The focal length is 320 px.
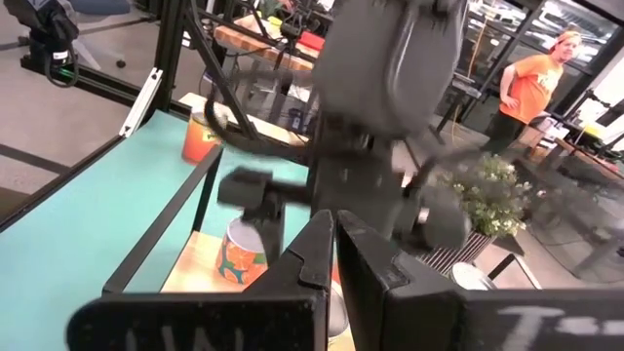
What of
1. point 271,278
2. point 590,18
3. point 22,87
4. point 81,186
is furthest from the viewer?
point 590,18

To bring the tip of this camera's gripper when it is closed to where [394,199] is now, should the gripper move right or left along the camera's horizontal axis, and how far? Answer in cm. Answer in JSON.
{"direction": "right", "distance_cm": 4.1}

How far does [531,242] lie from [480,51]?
108.66 inches

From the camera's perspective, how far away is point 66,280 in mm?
346

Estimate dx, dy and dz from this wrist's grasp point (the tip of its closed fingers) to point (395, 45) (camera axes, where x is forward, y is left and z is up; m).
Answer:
(0.028, -0.026, 0.075)

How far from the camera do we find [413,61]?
14.1 centimetres

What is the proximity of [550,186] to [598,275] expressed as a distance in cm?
93.8

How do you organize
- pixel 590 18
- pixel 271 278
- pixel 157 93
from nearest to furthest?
1. pixel 271 278
2. pixel 157 93
3. pixel 590 18

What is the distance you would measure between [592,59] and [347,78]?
5.85 m

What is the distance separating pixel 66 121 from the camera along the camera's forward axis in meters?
1.82

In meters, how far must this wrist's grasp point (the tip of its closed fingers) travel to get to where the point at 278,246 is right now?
0.15

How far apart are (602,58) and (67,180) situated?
5958 millimetres

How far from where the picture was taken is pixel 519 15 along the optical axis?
4189 millimetres

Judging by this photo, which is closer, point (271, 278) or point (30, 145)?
point (271, 278)

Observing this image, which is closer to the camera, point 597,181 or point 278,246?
point 278,246

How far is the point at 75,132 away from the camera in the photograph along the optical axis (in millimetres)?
1777

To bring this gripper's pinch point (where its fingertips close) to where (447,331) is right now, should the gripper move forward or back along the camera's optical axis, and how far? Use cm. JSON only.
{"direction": "back", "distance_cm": 7.1}

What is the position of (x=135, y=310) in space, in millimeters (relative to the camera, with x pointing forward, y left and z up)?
(37, 20, -16)

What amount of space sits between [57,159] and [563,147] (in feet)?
14.59

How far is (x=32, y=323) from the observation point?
0.999 feet

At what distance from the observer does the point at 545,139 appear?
11.986 feet

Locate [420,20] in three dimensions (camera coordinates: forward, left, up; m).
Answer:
(0.136, -0.048, 0.066)

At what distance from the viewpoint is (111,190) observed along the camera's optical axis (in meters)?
0.47

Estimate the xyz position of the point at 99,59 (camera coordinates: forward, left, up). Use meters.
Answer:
(2.543, 1.683, 0.925)

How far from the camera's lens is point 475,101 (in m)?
4.53

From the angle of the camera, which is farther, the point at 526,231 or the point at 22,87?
the point at 526,231
